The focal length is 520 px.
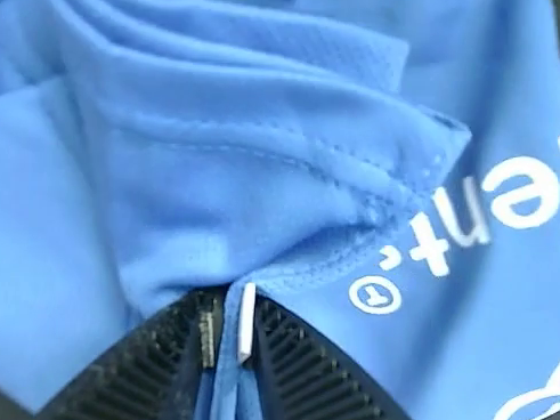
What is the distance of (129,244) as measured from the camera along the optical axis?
129mm

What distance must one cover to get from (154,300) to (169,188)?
0.094 ft

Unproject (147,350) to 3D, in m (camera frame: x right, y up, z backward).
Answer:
(-0.026, -0.028, -0.102)

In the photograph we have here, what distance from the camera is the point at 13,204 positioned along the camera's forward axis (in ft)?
0.444

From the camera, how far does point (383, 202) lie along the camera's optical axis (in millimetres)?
126

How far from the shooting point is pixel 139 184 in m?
0.124

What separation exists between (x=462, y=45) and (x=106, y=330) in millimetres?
118

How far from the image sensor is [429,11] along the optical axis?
12.6cm

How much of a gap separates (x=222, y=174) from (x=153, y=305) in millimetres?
38

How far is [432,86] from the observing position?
132mm

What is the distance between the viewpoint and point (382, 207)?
12.6cm

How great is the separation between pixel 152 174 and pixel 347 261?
0.053m

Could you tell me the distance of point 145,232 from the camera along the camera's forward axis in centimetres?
12.8

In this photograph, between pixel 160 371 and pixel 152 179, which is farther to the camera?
pixel 152 179

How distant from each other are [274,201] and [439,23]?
0.057 m

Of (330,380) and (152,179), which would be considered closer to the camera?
(330,380)

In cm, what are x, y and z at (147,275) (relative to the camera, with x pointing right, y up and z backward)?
(-3.3, -1.6, -12.7)

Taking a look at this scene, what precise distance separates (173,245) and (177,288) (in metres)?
0.011

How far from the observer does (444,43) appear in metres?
0.129

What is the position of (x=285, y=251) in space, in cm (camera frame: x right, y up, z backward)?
(0.1, -1.1, -13.0)
